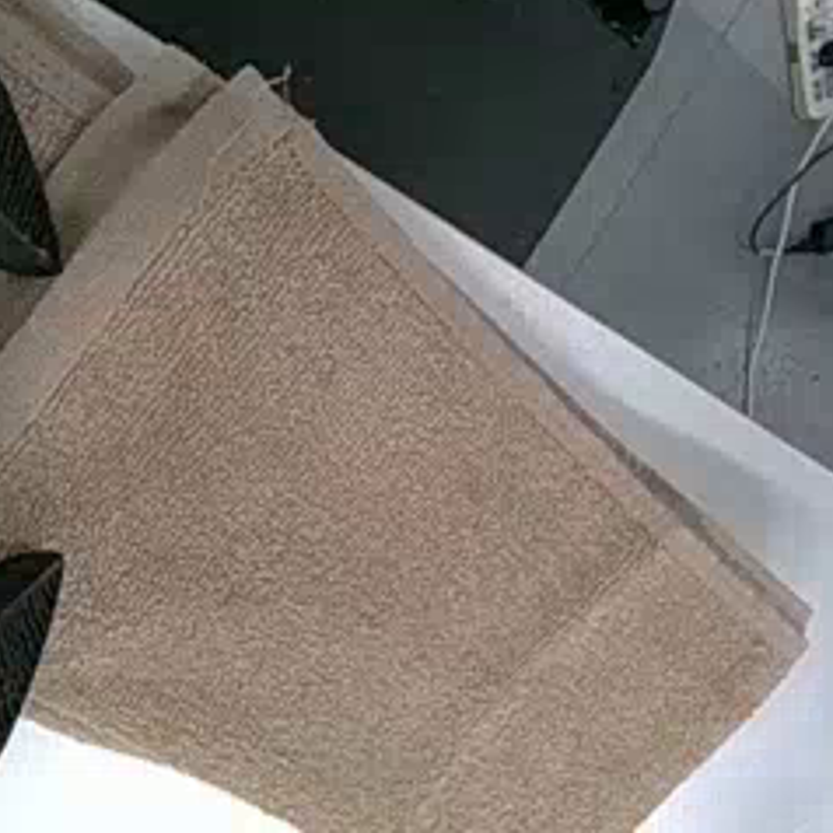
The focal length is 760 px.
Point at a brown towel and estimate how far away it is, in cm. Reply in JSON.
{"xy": [407, 624], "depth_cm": 24.7}
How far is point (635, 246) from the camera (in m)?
1.164
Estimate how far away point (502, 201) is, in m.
0.722
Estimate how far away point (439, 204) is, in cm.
70.6
